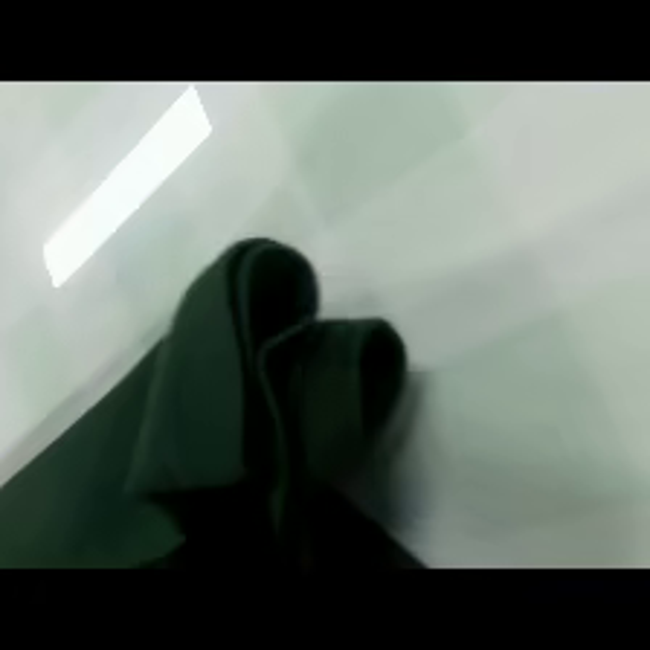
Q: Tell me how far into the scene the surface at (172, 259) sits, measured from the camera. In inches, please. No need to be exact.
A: 7 in.
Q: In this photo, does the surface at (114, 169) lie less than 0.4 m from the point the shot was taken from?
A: Yep.
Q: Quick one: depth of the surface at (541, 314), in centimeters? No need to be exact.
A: 13 cm.
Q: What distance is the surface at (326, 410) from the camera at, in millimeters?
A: 192 mm.
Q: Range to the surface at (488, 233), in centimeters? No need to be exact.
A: 13 cm.
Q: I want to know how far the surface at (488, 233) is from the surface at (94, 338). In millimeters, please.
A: 134 mm.
